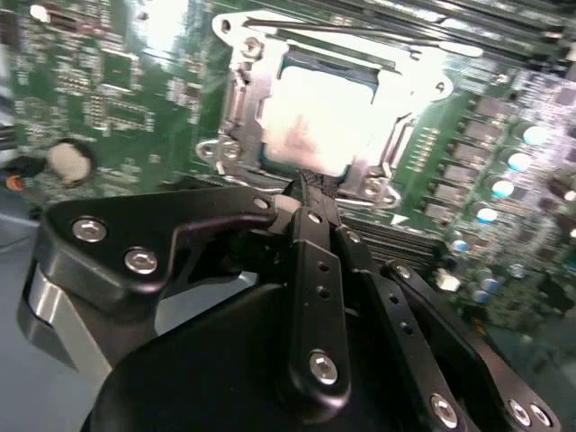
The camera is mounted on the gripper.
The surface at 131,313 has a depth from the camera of 68 mm.
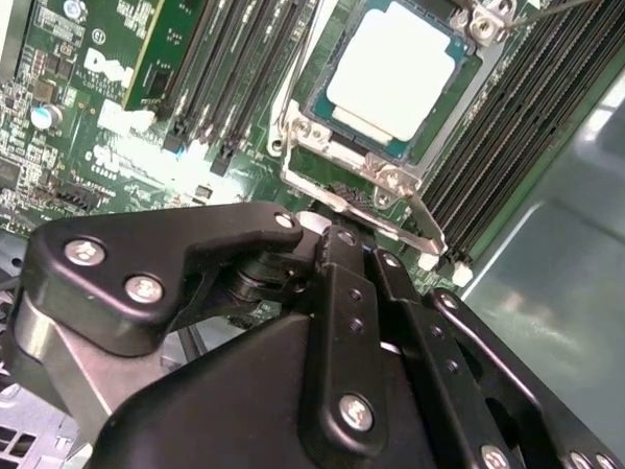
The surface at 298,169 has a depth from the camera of 190 mm.
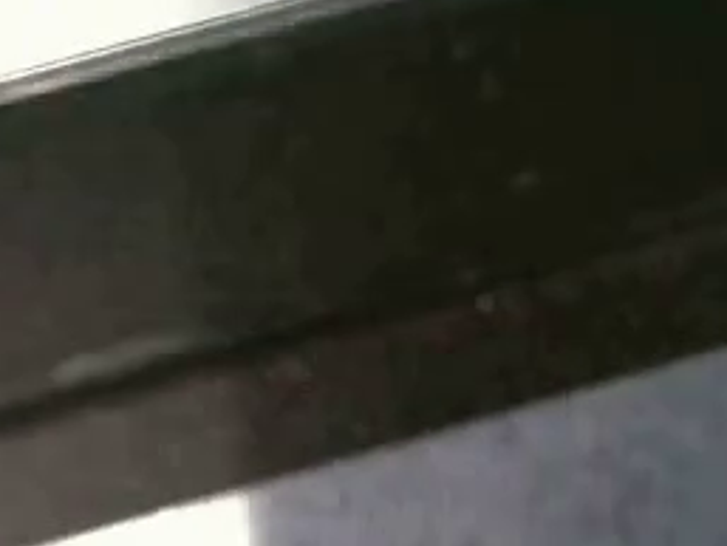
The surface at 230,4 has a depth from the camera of 192 mm.
